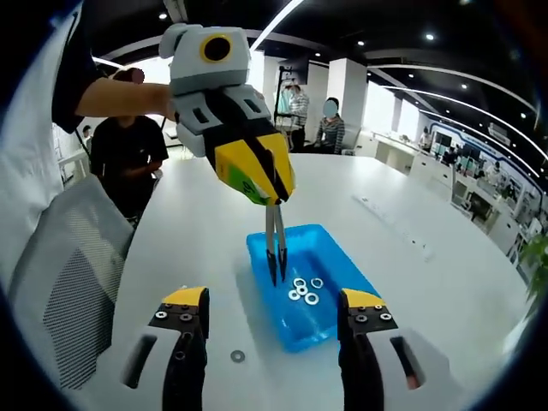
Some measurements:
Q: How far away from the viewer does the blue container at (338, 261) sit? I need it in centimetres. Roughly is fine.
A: Depth: 24 centimetres.
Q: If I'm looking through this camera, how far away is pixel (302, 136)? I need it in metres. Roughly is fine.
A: 2.54 metres from the camera.
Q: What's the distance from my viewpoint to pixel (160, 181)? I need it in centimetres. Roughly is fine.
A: About 51 centimetres.
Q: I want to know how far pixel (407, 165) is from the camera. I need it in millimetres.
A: Roughly 2563 millimetres.
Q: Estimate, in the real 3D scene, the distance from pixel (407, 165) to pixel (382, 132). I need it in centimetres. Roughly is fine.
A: Just about 232 centimetres.
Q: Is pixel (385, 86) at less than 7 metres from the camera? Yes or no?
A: yes
